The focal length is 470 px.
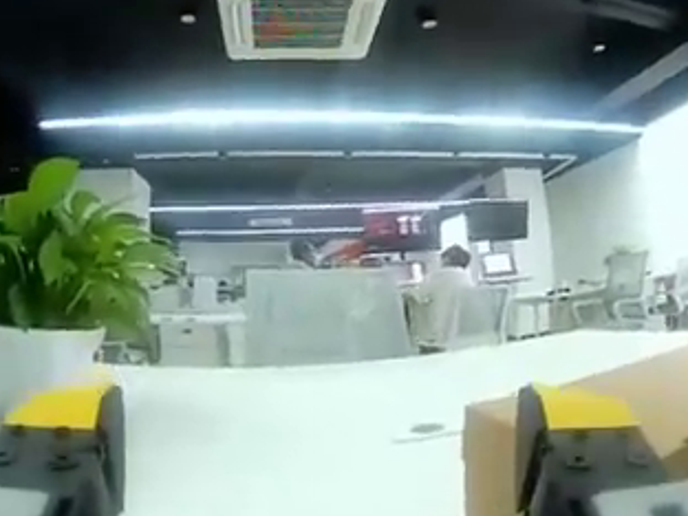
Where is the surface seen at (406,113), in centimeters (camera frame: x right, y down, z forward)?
(61.1, -135.6, 423.3)

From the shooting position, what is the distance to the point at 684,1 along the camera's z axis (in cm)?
248.7

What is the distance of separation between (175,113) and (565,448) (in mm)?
4157

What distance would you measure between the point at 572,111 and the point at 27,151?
603.6cm

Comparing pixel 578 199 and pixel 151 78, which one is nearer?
pixel 151 78

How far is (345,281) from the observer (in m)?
1.332

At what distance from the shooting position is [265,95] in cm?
371.7

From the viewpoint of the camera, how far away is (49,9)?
214.0 centimetres

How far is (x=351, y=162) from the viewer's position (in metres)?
5.704

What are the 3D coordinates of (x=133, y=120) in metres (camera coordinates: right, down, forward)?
(-1.892, -1.200, 3.725)

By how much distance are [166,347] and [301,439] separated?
2.702 m

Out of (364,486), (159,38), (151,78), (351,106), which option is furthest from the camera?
(351,106)

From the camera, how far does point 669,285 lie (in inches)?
138.22

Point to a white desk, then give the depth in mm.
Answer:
(301, 492), 365 mm

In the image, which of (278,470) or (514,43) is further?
(514,43)

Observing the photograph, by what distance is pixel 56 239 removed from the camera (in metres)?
0.439

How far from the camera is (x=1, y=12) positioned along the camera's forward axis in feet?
6.612

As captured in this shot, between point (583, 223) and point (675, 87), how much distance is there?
216.0 centimetres

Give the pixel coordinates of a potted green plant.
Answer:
[40,272]
